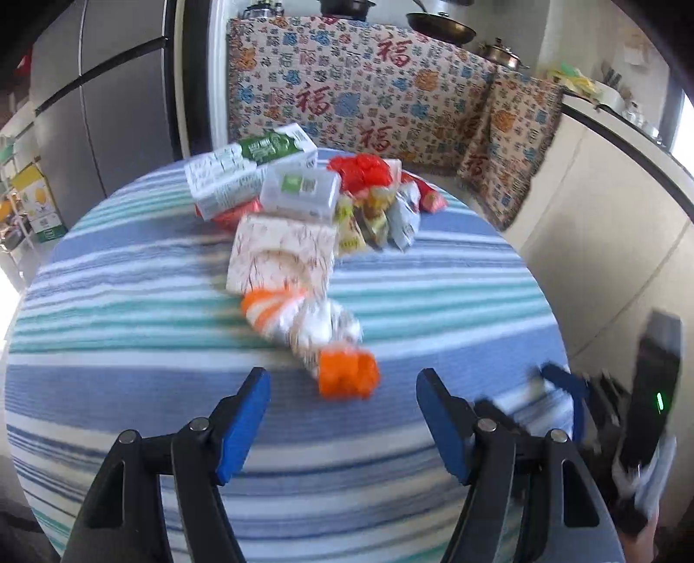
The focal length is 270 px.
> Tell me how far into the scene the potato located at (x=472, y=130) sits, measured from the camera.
I can't answer that: there isn't a potato in the photo.
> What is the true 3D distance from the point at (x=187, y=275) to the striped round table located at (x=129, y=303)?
6.6 cm
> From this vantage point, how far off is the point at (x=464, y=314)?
24.4 cm
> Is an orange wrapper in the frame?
yes
